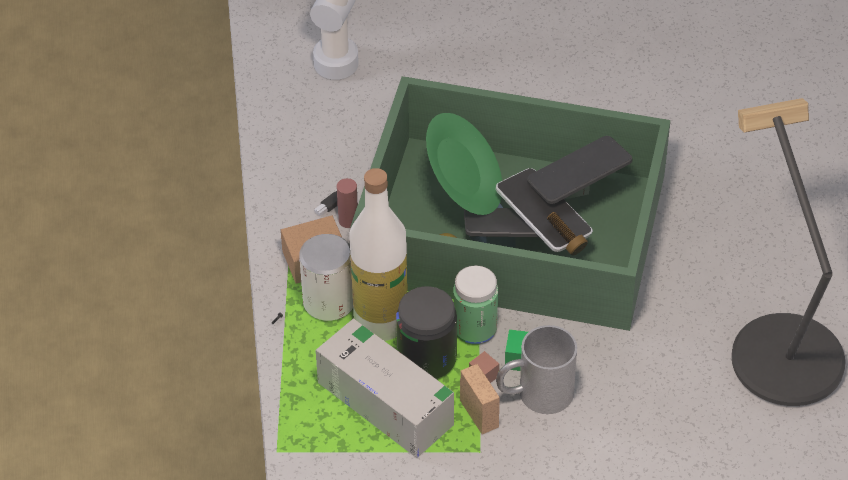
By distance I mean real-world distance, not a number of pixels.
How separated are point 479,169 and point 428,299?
0.289m

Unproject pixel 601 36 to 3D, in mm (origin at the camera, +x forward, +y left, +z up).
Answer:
(3439, -279, 320)

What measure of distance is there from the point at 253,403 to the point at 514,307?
1.017 metres

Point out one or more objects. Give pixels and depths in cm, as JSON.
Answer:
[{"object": "box", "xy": [479, 399], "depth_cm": 289.9}, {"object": "bottle", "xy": [378, 260], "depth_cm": 291.7}]

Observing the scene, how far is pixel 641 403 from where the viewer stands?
2978mm

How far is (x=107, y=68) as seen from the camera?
4533 millimetres

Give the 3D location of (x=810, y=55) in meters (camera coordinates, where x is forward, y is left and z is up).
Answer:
(3.408, -0.603, 0.288)

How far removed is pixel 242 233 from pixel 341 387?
131.9 centimetres

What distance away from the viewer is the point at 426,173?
3.250 metres

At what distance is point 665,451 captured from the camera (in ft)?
9.602

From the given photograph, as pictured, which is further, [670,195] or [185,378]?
[185,378]

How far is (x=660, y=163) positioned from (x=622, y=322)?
237 mm

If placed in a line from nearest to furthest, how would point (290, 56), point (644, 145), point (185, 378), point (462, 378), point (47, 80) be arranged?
point (462, 378)
point (644, 145)
point (290, 56)
point (185, 378)
point (47, 80)

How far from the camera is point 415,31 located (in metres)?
3.450

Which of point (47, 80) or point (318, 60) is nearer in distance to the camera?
point (318, 60)

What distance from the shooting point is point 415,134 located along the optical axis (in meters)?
3.288

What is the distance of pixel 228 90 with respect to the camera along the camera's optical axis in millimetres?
4489

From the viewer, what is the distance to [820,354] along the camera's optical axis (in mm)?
3007
